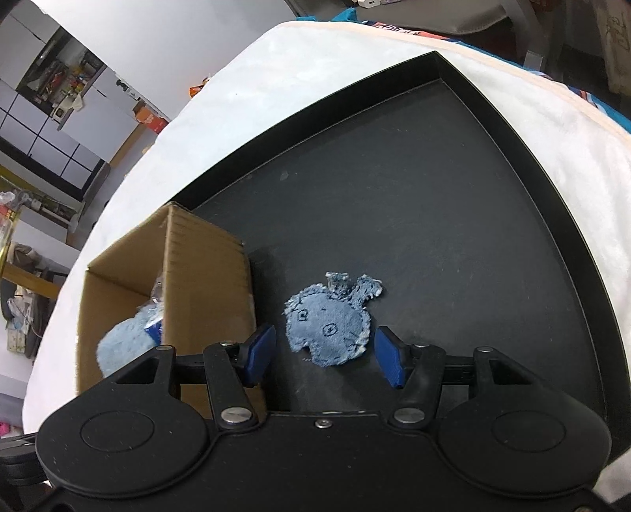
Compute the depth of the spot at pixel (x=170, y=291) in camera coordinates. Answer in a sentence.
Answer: Its depth is about 15.1 cm.
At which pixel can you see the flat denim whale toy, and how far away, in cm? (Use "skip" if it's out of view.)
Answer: (x=329, y=325), 18.3 cm
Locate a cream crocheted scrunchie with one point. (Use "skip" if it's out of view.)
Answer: skip
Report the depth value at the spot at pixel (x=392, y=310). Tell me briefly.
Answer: About 18.0 cm.
